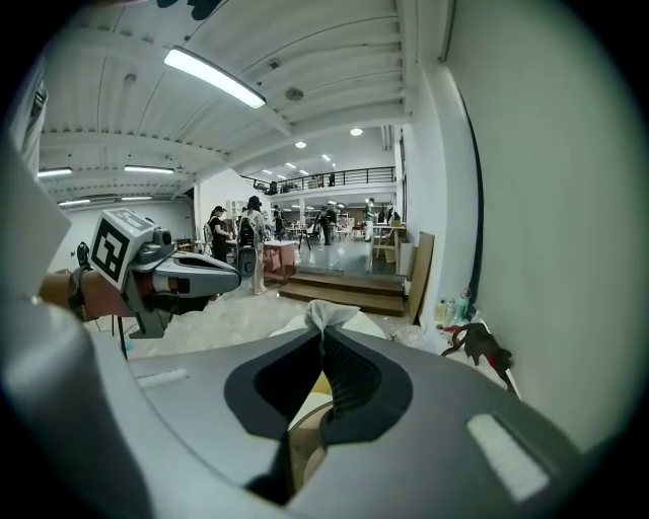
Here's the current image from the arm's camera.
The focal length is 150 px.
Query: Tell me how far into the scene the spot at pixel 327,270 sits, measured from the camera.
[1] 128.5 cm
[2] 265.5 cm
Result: 2
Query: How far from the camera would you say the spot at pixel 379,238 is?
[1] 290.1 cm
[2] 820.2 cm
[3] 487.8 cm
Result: 1
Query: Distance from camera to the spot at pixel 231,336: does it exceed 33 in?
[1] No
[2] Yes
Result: 2
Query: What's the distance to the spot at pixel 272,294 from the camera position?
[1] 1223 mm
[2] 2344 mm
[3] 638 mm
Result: 2
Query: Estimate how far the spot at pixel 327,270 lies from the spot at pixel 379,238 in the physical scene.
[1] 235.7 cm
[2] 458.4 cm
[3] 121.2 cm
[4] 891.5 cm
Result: 3
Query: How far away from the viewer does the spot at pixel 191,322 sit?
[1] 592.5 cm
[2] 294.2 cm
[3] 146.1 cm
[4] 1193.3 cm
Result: 3
